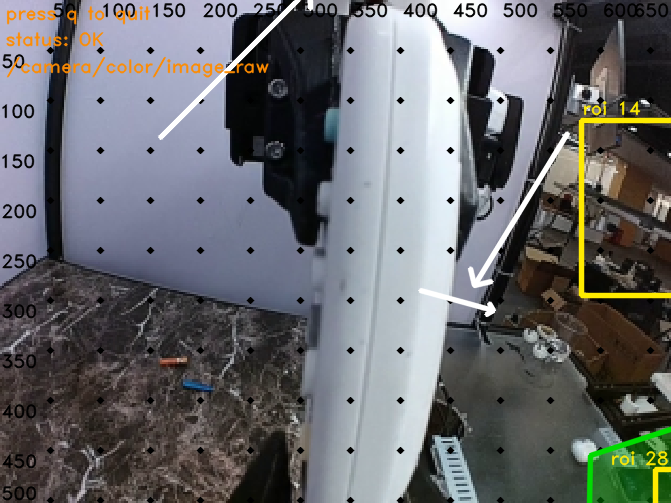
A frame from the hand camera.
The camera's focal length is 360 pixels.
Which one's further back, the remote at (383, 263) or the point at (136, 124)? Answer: the point at (136, 124)
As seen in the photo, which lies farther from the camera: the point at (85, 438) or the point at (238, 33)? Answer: the point at (85, 438)
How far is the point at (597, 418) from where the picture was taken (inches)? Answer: 20.4 inches
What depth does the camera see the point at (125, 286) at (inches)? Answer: 24.7 inches
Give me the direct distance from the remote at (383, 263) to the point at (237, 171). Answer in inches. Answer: 25.4 inches
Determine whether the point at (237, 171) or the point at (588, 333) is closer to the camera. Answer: the point at (237, 171)
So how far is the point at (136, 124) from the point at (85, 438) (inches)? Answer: 22.4 inches
